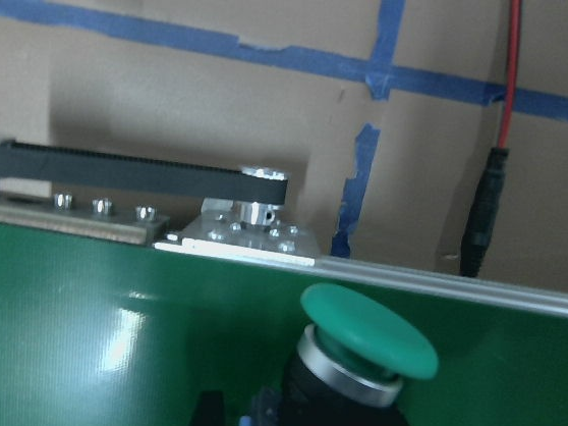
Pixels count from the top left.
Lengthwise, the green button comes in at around 41 millimeters.
